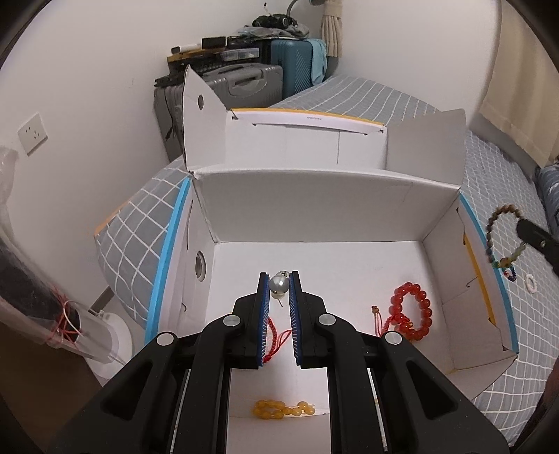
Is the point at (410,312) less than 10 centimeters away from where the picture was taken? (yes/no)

no

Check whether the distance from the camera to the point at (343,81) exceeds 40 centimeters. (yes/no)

yes

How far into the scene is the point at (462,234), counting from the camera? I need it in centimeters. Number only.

20.6

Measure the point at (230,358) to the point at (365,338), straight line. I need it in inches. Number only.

1.9

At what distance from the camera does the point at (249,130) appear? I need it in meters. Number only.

0.387

